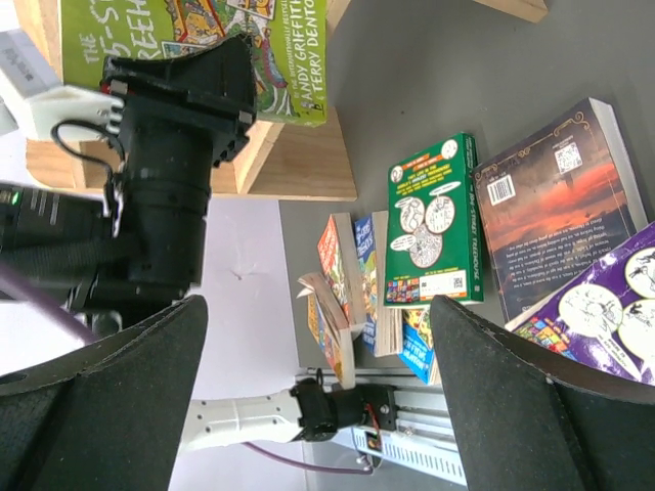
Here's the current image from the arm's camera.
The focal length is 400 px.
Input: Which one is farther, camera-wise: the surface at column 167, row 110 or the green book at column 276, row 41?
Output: the green book at column 276, row 41
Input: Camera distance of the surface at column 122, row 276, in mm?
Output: 249mm
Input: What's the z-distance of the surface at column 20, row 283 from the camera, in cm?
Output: 21.8cm
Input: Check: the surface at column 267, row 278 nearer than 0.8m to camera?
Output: no
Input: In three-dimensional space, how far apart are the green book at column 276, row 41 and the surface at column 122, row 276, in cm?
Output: 22.8cm
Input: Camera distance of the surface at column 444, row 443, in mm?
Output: 527mm
